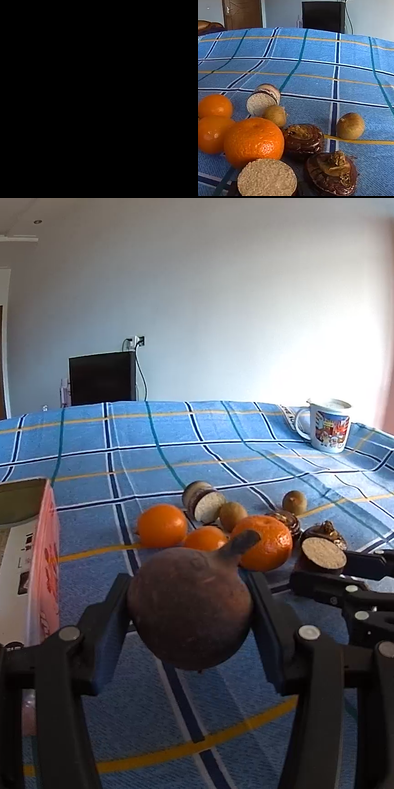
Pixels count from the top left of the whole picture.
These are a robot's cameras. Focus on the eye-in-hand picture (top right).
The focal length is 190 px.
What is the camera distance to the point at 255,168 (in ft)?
0.342

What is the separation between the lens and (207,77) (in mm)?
327

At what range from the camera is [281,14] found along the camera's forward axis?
3.289m

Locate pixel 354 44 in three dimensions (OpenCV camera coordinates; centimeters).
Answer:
(13.6, -12.8, 42.0)

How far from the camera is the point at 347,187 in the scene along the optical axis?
0.111 meters

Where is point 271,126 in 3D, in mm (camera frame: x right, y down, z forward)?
(-18, 21, 141)

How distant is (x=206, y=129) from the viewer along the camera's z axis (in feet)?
0.474

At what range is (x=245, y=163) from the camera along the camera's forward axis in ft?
0.404

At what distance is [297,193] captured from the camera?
0.096 m

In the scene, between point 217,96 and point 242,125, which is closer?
point 242,125

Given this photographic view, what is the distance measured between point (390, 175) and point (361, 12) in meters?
1.653

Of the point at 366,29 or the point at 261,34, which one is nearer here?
the point at 261,34

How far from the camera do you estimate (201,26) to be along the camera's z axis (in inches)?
129.15

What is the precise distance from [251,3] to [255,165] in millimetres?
4622

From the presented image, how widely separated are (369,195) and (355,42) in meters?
0.372

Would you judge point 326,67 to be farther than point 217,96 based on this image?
Yes

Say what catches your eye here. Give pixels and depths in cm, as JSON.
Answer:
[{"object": "largest", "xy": [253, 141], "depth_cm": 12.7}]

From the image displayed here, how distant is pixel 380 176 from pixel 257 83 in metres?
0.221
